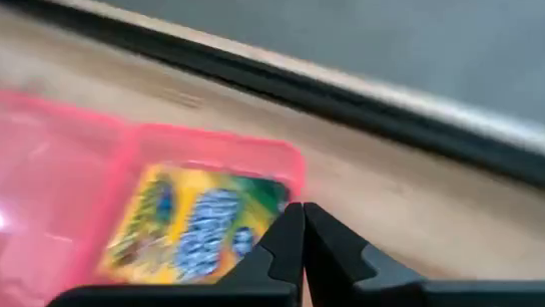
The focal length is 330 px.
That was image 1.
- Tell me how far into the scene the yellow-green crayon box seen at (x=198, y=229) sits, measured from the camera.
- 17.8 cm
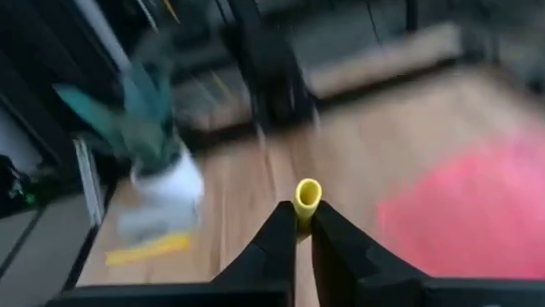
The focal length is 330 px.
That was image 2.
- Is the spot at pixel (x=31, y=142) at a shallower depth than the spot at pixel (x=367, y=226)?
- No
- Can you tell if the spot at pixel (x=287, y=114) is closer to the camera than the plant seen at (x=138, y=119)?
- No
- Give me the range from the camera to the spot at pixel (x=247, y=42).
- 53.0 cm
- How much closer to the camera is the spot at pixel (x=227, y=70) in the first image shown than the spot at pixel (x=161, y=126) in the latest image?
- 18.9 cm
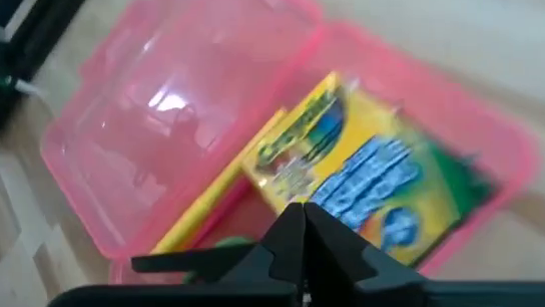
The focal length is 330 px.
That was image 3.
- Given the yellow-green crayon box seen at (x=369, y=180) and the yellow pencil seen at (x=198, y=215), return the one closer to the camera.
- The yellow-green crayon box
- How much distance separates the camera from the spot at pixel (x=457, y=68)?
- 17.6 cm
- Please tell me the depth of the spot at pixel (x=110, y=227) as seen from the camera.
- 26.8 cm
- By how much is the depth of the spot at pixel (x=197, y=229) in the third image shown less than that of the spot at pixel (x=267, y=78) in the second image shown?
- 34.5 cm
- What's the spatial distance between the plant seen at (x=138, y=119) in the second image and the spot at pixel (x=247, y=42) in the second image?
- 22.3 cm
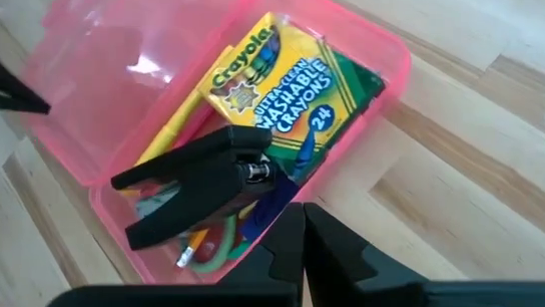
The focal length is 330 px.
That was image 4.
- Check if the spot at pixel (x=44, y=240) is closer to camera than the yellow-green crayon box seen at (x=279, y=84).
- No
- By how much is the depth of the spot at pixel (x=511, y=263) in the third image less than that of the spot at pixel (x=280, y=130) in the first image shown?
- 9.9 cm
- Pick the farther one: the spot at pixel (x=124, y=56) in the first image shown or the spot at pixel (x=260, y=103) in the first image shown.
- The spot at pixel (x=124, y=56) in the first image shown
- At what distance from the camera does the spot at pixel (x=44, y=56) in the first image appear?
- 31.5 cm
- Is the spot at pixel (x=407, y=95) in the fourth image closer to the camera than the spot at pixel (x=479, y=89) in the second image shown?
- Yes
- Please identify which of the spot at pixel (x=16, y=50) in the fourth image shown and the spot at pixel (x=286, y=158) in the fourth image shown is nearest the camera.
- The spot at pixel (x=286, y=158) in the fourth image shown
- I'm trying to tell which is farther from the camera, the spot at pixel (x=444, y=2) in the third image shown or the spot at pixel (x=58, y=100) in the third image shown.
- The spot at pixel (x=58, y=100) in the third image shown
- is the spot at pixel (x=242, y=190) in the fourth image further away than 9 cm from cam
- Yes
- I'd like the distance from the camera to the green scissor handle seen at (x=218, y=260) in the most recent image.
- 20.5 cm
